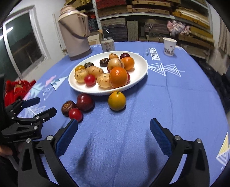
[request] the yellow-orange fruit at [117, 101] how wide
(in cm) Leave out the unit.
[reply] 3.7
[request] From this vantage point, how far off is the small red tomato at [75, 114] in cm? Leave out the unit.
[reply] 17.0
